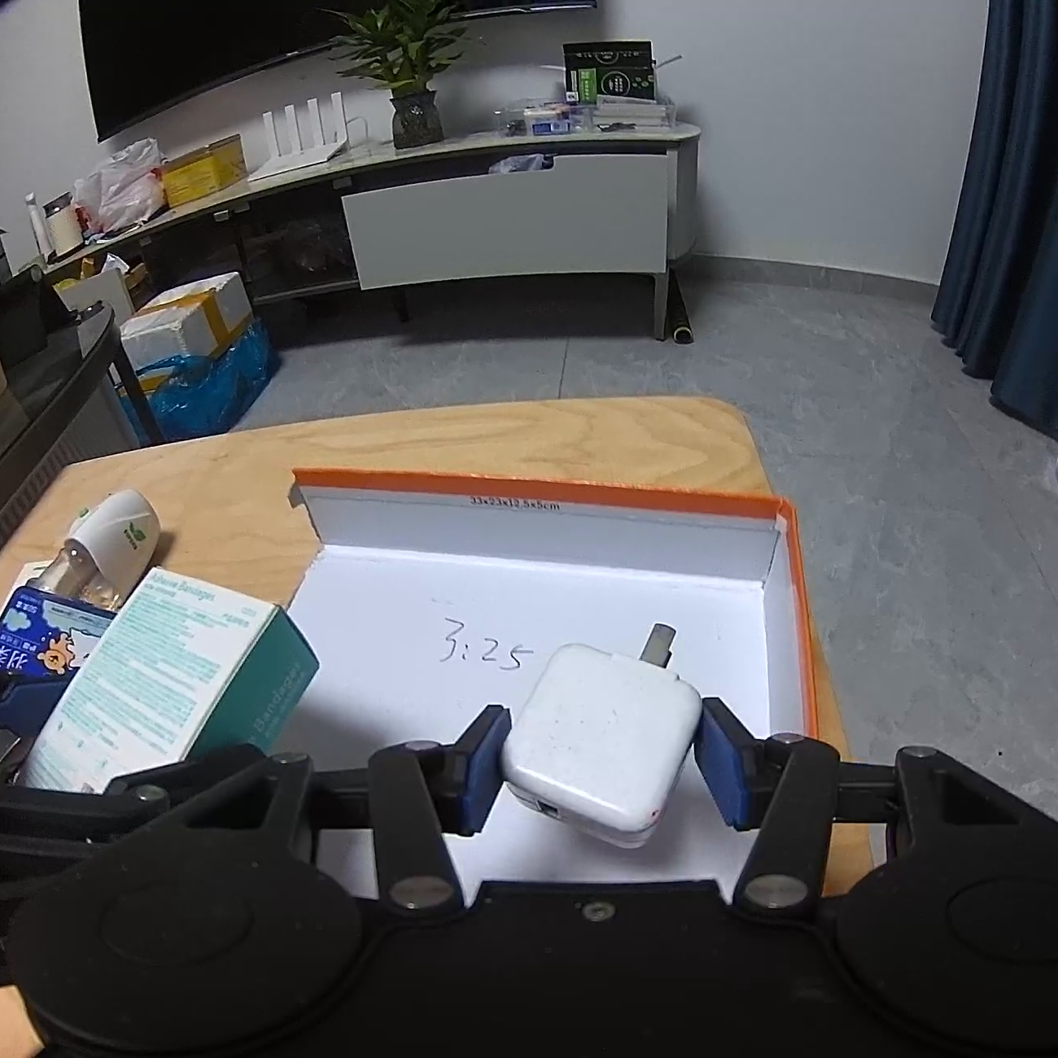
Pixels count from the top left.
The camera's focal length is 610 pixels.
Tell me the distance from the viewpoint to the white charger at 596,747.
Estimated at 0.123 m.
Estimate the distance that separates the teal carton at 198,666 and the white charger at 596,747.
Around 0.110 m, point to point.
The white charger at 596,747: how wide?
I'd put it at 0.036 m.
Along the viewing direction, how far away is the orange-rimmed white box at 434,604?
That's 0.268 m.
